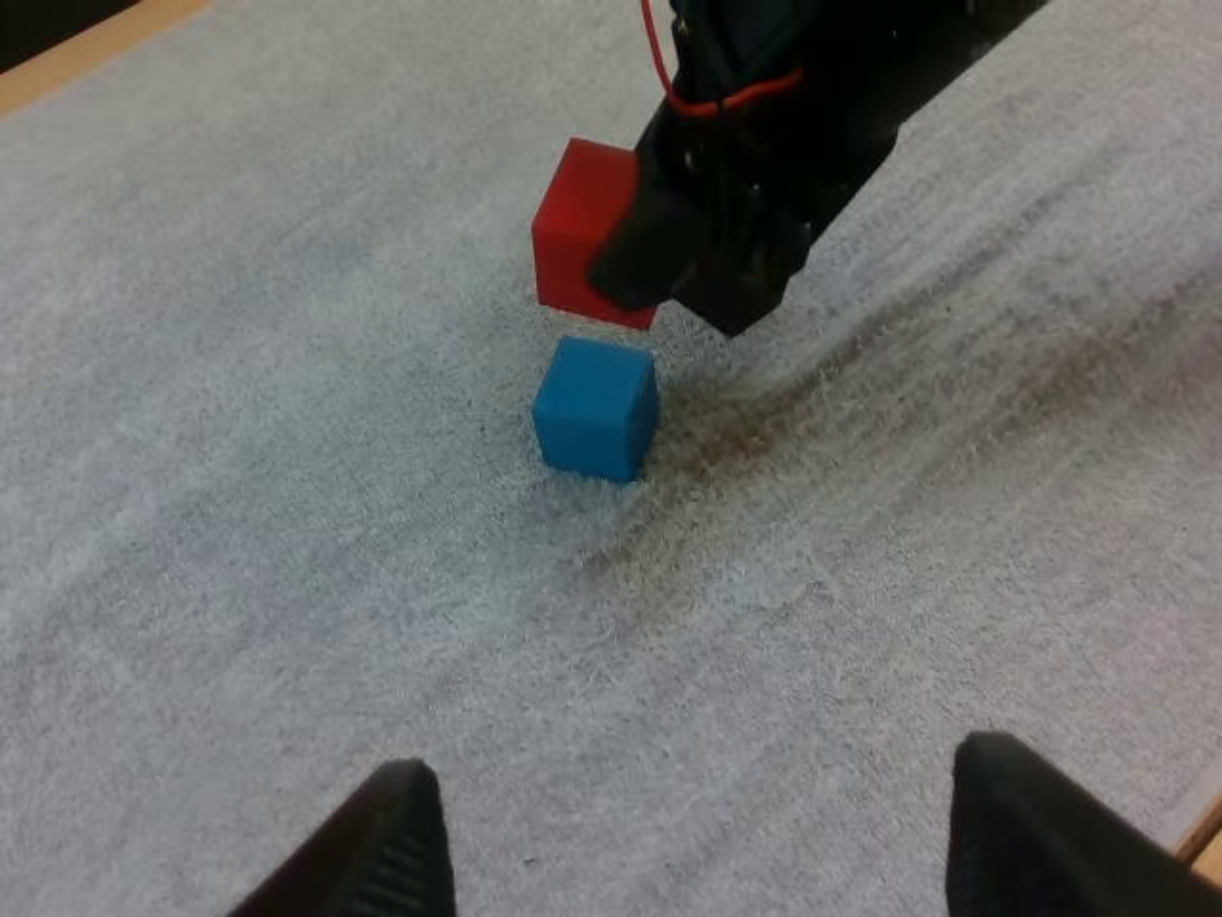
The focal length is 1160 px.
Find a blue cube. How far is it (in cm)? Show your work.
Location: (596, 405)
Edge pixels: (583, 472), (610, 345)
Apparent span = √((610 - 583)² + (472 - 345)²) = 130 px
True span ≈ 5.4 cm
Depth = focal length × true span / apparent span = 1160 × 5.4 / 130 = 48.2 cm
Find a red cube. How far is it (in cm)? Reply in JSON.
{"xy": [587, 199], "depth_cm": 36.7}
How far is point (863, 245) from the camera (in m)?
0.541
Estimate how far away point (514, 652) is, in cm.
43.7
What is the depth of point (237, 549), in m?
0.472
